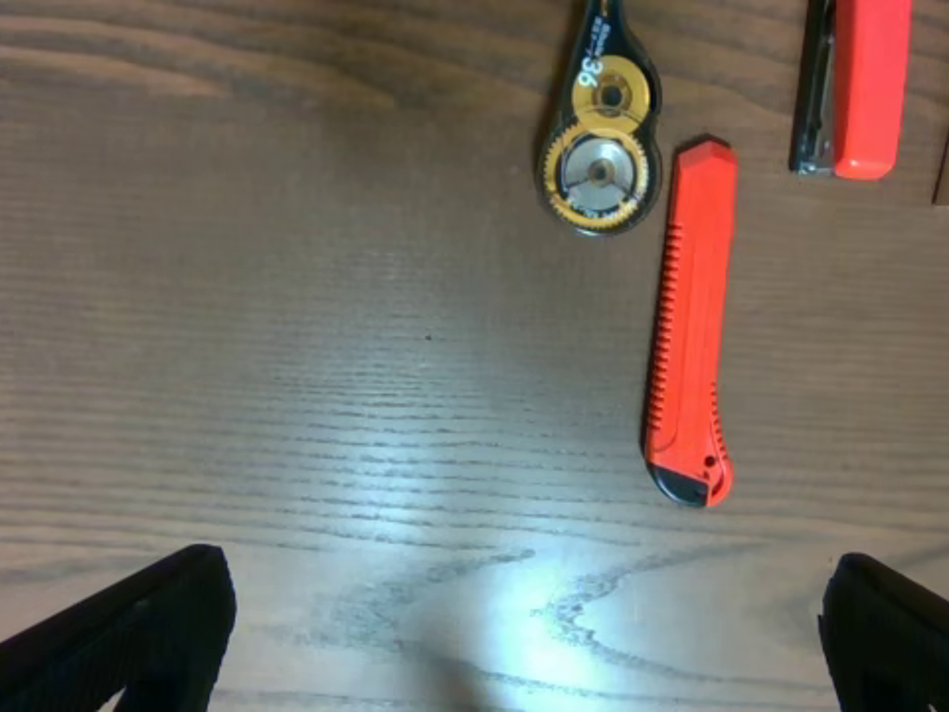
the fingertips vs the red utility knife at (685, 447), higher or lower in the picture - Lower.
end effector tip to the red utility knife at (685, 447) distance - 183 millimetres.
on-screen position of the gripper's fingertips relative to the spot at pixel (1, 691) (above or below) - Above.
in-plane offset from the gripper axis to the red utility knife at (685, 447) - Right: 67 millimetres, then down: 78 millimetres.
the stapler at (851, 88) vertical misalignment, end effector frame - Up: 59 millimetres.
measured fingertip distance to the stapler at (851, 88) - 209 millimetres.
